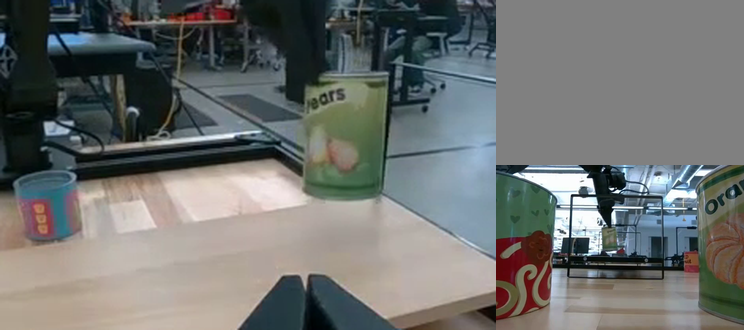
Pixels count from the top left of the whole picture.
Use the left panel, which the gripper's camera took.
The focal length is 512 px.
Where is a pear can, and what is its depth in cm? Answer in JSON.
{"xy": [346, 134], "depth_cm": 42.3}
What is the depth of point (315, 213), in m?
0.489
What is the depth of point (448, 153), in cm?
389.5
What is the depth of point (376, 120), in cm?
42.3
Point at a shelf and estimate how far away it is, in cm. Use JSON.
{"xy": [187, 279], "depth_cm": 36.9}
